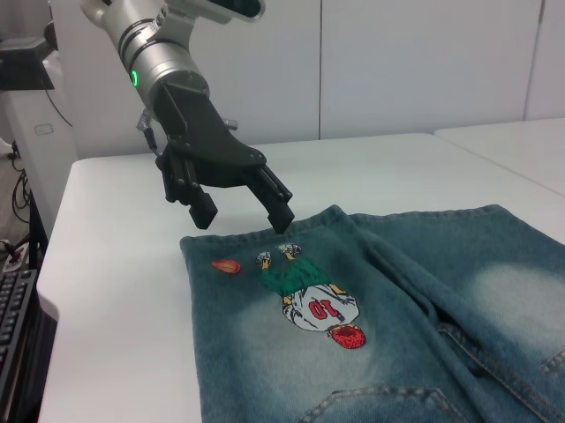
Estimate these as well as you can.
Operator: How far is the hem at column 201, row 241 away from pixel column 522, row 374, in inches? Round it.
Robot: 13
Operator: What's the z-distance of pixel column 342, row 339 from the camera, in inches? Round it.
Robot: 16
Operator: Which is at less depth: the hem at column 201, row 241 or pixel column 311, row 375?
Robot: pixel column 311, row 375
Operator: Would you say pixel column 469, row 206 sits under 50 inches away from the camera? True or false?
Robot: true
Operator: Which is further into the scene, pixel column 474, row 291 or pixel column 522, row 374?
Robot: pixel column 474, row 291
